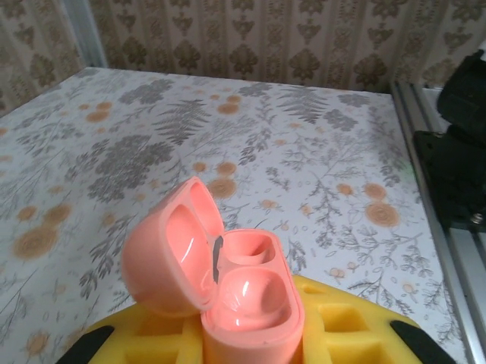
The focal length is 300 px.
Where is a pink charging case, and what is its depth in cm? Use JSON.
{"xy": [183, 249], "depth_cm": 6.6}
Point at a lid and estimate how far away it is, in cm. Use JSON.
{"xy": [169, 259], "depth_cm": 5.3}
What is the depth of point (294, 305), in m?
0.06
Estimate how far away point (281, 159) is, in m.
0.44
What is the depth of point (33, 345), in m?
0.25
